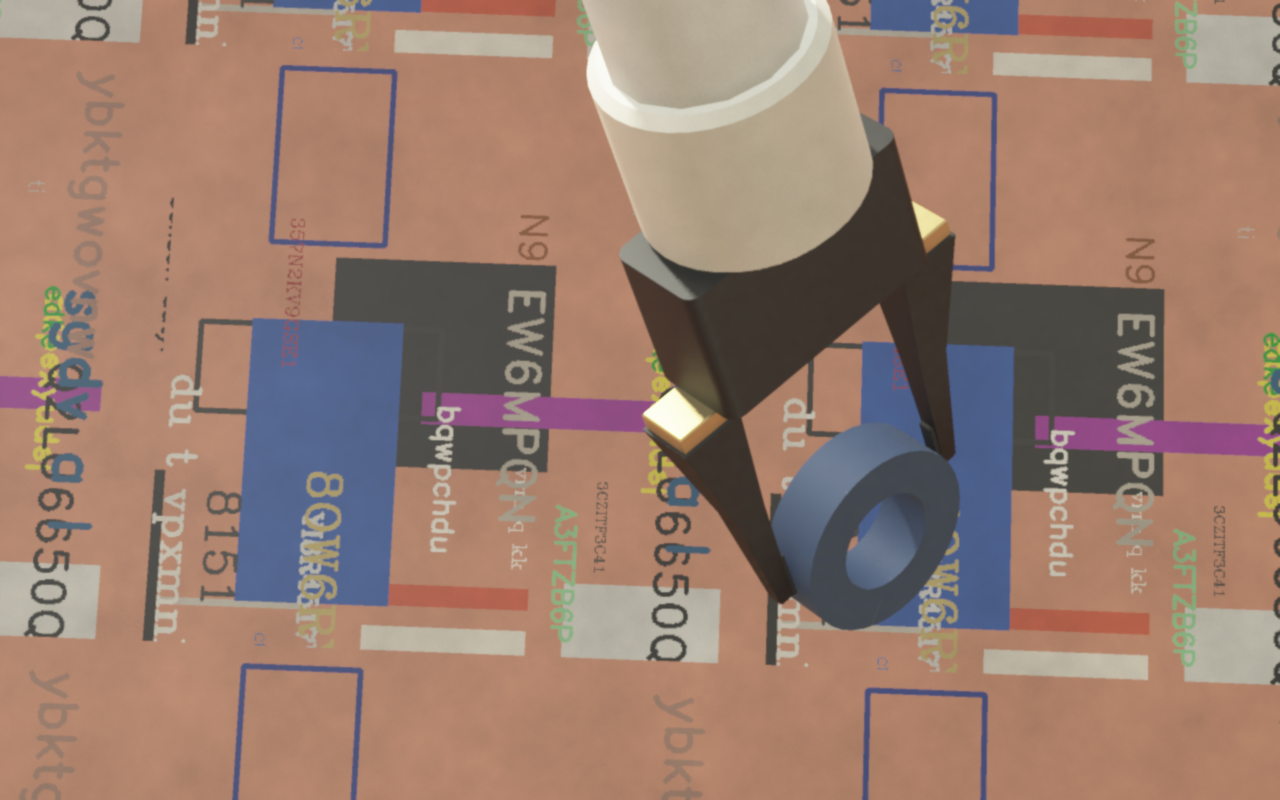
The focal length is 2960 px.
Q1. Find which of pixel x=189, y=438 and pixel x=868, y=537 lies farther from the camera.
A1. pixel x=189, y=438

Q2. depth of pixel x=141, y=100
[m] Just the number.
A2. 1.80

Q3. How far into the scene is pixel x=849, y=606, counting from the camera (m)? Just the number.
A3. 0.88

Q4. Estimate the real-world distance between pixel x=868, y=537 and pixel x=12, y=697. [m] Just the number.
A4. 0.95

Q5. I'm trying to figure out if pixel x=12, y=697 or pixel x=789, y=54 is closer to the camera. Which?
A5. pixel x=789, y=54

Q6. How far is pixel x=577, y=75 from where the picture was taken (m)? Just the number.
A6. 1.81

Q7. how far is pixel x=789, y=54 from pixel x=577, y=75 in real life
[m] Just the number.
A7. 1.09

